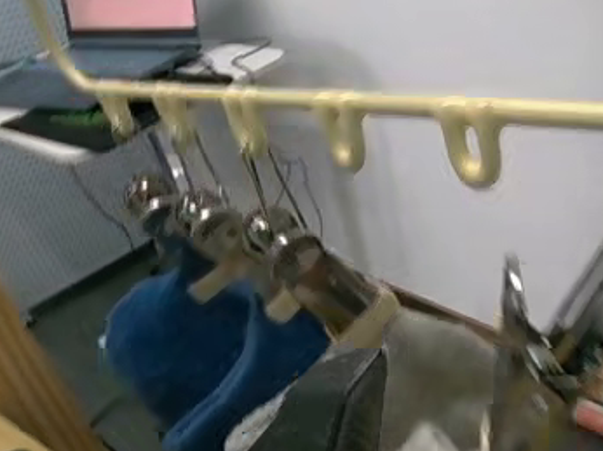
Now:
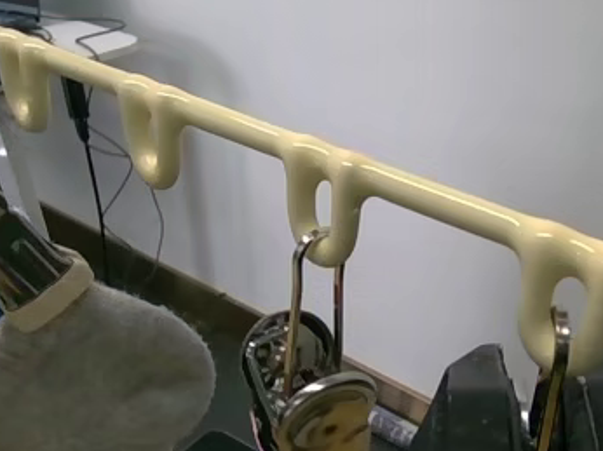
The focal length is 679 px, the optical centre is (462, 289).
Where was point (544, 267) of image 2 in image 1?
moved
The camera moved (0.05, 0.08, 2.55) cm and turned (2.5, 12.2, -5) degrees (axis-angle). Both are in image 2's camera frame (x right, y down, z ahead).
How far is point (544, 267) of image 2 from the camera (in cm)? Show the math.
Match in image 1: it moved, so can't triangulate
Depth ≈ 9.0 cm
